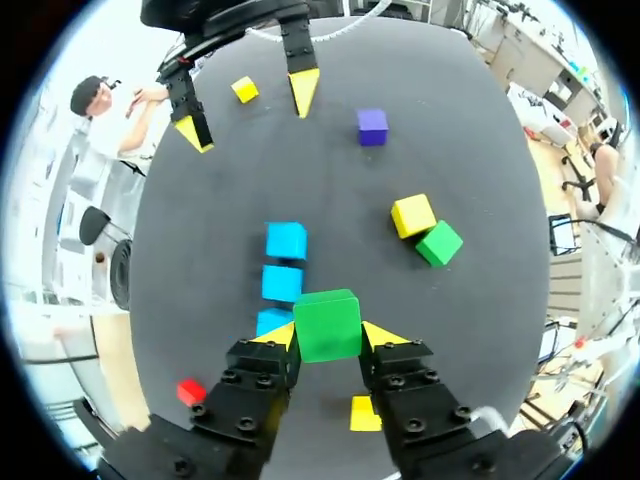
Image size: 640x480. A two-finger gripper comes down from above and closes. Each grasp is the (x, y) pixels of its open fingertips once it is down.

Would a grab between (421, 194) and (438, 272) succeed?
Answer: Yes

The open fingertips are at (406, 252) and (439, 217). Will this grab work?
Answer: Yes

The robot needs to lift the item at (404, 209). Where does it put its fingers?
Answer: [[399, 251], [438, 215]]

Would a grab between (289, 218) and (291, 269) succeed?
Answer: No

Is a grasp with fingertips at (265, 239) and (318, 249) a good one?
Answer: Yes

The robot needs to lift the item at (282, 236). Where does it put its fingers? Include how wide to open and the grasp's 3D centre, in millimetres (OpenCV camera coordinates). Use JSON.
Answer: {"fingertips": [[263, 234], [321, 252]], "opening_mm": 66, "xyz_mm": [-40, -2, 211]}

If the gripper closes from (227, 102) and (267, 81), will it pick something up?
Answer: Yes

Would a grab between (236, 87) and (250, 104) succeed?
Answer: Yes

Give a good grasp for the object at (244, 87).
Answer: [[233, 101], [261, 84]]

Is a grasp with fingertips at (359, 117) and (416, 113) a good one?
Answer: No

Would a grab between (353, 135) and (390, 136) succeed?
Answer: Yes

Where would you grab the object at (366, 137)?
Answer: [[349, 133], [393, 132]]

